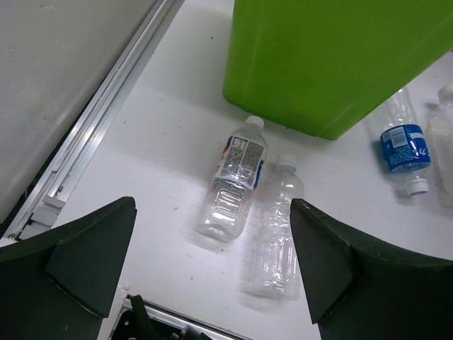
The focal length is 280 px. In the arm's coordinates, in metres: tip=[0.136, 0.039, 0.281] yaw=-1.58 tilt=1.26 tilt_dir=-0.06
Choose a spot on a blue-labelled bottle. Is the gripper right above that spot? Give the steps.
Blue-labelled bottle: pixel (403, 143)
Going straight down, the gripper lands at: (189, 253)
Error right in the picture ≈ 0.342 m
Error up in the picture ≈ 0.174 m
Picture right, in the arm's axes = (cos(yaw), sin(yaw)) = (cos(-1.58), sin(-1.58)) = (-0.009, -1.000)
Picture up, in the arm's axes = (-sin(yaw), cos(yaw)) = (1.000, -0.009)
Move = error right × picture right + error up × picture up = 0.342 × (-0.009, -1.000) + 0.174 × (1.000, -0.009) = (0.171, -0.344) m
New position = tip + move = (0.136, 0.039) + (0.171, -0.344) = (0.307, -0.305) m
Length of the move = √(0.171² + (-0.344)²) = 0.384 m
Lined up (within 0.02 m)? 0.384 ≥ 0.02, so no
